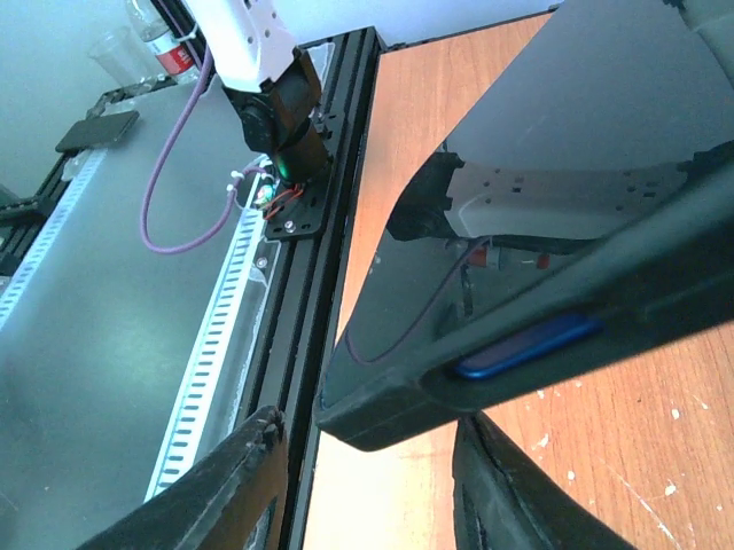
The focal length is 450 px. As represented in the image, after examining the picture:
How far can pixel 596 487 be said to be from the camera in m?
0.287

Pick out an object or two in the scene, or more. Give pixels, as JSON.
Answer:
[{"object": "phone", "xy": [539, 160]}]

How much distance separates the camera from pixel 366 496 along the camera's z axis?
13.00 inches

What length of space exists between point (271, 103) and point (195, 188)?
249mm

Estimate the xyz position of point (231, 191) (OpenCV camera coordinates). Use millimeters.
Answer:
(-170, -102, 563)

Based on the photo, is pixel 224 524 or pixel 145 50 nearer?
pixel 224 524

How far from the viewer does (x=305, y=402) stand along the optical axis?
393 mm

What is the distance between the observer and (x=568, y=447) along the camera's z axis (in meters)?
0.304

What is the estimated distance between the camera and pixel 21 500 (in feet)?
1.403

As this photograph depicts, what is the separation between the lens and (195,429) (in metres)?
0.406

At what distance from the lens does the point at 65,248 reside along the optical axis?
63.8 cm

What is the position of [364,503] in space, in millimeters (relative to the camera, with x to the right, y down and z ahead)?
(-2, 169, 327)

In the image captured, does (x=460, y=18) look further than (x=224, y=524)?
Yes

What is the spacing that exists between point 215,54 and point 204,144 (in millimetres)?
287

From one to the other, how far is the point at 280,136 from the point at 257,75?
0.225ft

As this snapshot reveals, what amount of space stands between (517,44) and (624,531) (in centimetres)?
52.8

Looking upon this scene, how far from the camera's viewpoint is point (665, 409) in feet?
0.975

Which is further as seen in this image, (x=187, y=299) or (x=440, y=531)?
(x=187, y=299)
